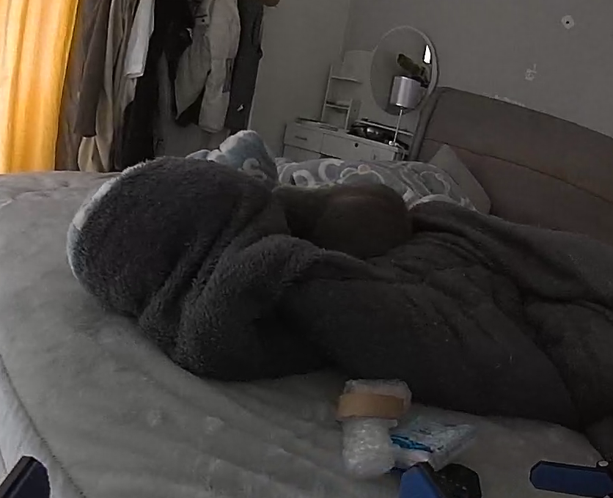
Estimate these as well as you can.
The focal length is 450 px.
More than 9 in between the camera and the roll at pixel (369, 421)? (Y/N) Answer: Y
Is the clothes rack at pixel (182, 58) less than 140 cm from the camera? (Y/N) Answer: N
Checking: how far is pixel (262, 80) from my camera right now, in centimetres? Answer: 243.9 cm
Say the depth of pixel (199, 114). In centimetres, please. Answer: 208.3 cm
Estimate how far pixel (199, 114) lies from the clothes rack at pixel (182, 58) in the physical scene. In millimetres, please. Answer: 308 mm
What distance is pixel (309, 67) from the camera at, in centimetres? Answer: 262.1 cm
